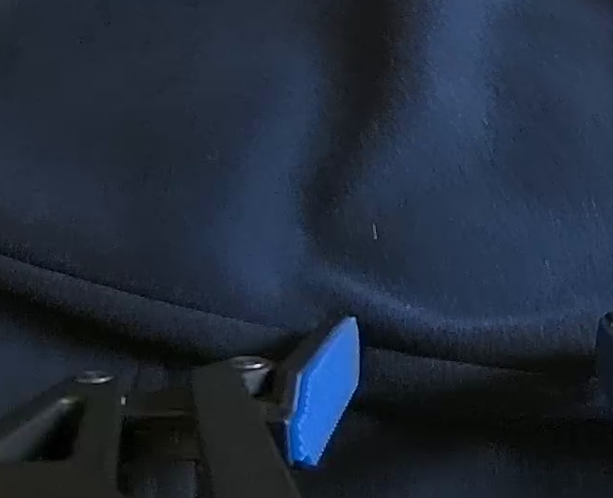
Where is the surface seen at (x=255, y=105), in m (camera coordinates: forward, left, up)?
(0.200, 0.015, 0.040)

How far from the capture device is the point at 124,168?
19.5cm

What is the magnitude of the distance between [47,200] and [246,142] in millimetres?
60

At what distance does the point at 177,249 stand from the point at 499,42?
0.115m

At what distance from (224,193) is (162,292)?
3.2 cm

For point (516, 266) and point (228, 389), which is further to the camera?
point (516, 266)

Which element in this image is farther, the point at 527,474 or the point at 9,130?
the point at 9,130

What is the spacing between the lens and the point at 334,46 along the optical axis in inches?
8.02

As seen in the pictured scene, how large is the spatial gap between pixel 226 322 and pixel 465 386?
6.1cm

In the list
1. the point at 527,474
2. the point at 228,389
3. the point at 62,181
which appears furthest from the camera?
the point at 62,181

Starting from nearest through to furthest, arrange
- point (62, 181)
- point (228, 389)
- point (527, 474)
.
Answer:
point (228, 389) < point (527, 474) < point (62, 181)

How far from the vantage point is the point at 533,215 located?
18.5 centimetres

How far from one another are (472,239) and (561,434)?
0.057 m

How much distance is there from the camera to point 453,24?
0.206m

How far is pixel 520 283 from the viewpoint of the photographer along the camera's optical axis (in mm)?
179

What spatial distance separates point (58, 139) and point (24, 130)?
0.042 ft

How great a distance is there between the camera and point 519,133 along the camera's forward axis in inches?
7.66

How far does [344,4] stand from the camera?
0.680 feet

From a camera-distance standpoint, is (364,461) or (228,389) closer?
(228,389)

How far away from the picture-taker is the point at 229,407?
0.089 m

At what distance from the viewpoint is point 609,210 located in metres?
0.185

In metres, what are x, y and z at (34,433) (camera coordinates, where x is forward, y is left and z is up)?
(0.087, 0.037, -0.025)

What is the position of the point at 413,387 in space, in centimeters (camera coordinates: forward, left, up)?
(16.9, -2.5, -3.4)
